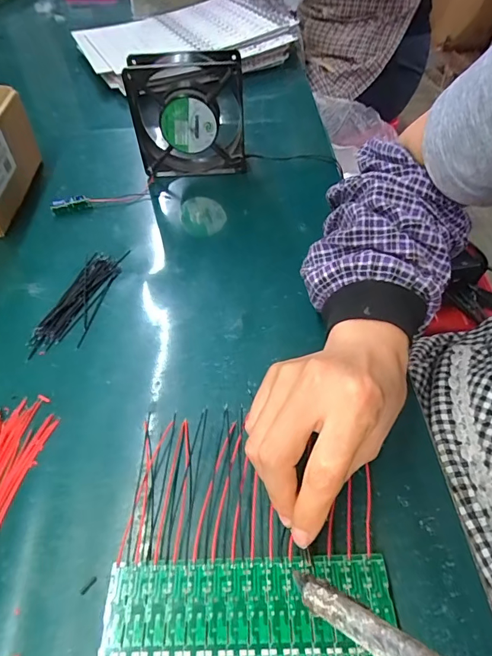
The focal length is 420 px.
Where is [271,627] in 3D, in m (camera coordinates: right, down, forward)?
(0.013, 0.153, 0.213)

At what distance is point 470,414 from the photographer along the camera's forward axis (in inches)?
13.32

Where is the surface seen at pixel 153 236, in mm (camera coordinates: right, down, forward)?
(-95, -94, 429)

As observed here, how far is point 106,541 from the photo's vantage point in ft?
0.839

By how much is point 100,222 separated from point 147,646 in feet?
1.253

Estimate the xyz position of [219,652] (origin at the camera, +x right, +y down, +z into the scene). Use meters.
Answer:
(-0.013, 0.162, 0.208)

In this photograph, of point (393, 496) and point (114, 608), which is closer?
point (114, 608)

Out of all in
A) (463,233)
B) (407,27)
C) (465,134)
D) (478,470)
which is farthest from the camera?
(407,27)

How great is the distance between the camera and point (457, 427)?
0.339 m

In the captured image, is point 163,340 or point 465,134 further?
point 163,340

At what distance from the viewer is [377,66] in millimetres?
901

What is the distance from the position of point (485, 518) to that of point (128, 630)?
240 millimetres

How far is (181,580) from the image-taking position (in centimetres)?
22.9

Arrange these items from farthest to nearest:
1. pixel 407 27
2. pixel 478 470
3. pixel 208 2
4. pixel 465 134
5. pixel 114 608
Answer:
1. pixel 407 27
2. pixel 208 2
3. pixel 478 470
4. pixel 465 134
5. pixel 114 608

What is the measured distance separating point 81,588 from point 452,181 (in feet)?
1.198

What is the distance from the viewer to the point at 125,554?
248 millimetres

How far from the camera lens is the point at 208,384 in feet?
1.057

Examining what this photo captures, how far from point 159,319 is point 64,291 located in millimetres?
100

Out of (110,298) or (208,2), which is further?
(208,2)

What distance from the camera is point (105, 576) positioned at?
24.4 centimetres

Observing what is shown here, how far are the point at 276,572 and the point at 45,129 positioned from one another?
22.70 inches

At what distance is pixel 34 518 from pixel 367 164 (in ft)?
1.238

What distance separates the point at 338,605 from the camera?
18.1 centimetres
